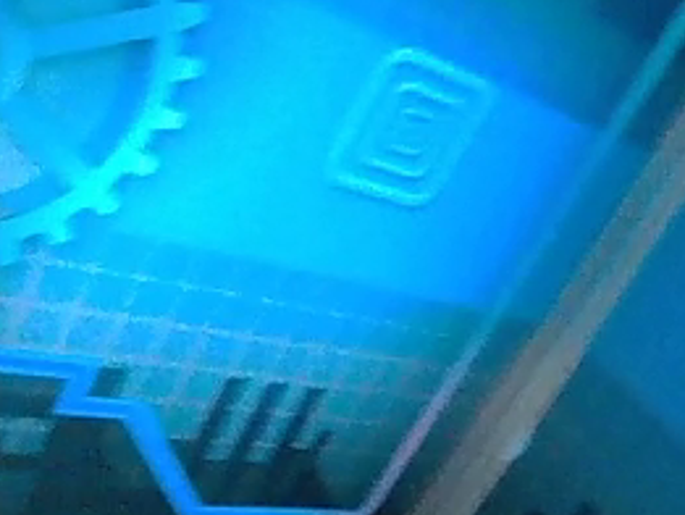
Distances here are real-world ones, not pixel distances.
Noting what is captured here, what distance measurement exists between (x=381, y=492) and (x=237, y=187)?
424 millimetres

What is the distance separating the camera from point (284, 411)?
872 millimetres

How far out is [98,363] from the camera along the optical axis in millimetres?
742

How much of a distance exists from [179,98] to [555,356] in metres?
0.483

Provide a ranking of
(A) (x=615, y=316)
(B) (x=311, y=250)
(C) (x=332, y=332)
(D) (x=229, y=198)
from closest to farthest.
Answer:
(D) (x=229, y=198), (B) (x=311, y=250), (C) (x=332, y=332), (A) (x=615, y=316)

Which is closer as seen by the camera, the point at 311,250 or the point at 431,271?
the point at 311,250

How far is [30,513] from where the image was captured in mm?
788

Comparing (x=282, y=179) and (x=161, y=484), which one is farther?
(x=161, y=484)

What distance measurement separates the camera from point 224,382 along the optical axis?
817 millimetres

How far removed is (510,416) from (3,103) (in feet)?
1.948

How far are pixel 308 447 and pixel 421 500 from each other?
7.70 inches

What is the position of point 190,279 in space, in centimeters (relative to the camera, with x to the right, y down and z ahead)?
(-11.0, 1.7, 74.0)

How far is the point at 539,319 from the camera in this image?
3.217 ft

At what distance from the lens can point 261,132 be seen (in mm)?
702

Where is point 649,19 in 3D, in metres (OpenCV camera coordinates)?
(0.246, -0.190, 0.829)

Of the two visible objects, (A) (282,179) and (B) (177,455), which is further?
(B) (177,455)

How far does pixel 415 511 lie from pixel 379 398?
0.632 feet

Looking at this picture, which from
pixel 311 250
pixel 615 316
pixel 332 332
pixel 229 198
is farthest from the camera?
pixel 615 316

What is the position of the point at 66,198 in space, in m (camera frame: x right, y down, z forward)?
(-0.176, -0.037, 0.652)

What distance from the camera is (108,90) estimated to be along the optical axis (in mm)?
626

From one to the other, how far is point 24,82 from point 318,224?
0.257m

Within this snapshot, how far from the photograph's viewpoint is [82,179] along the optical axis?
0.651 m

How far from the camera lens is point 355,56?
27.80 inches
